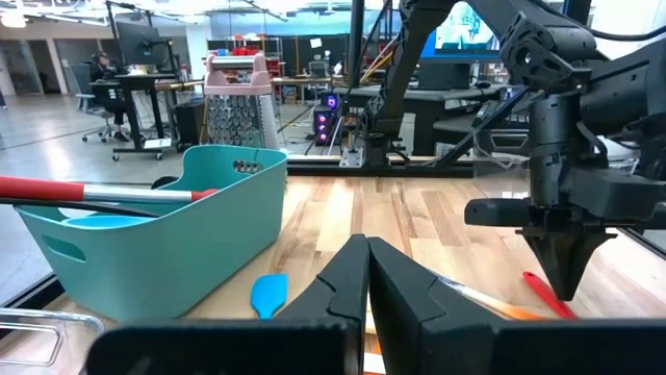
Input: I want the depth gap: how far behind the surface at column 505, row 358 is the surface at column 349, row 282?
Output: Approximately 3.6 cm.
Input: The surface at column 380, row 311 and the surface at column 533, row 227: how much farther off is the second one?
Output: 20.7 cm, approximately.
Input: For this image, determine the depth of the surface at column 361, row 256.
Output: 8.7 cm from the camera.
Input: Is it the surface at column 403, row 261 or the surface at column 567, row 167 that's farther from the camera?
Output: The surface at column 567, row 167 is deeper.
